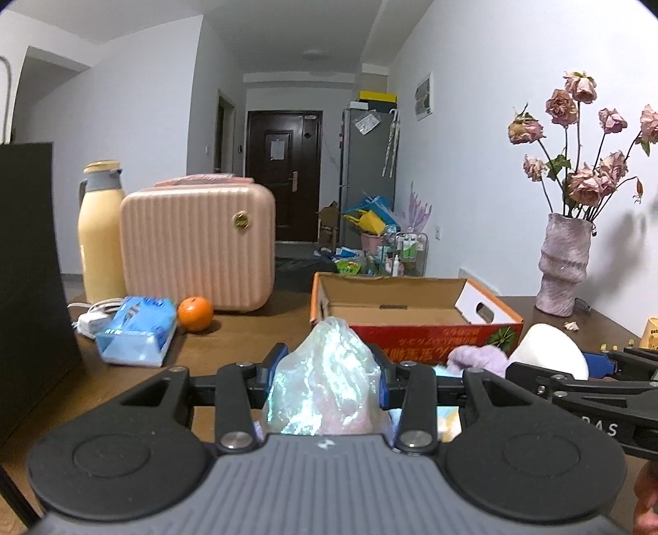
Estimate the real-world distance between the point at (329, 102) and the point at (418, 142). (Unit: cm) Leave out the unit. 267.5
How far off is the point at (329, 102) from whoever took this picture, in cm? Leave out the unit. 427.9
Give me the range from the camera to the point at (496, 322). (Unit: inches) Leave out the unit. 18.8
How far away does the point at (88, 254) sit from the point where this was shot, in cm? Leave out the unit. 50.6
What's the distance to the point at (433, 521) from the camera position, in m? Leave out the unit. 0.036
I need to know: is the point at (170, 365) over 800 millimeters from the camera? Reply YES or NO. NO
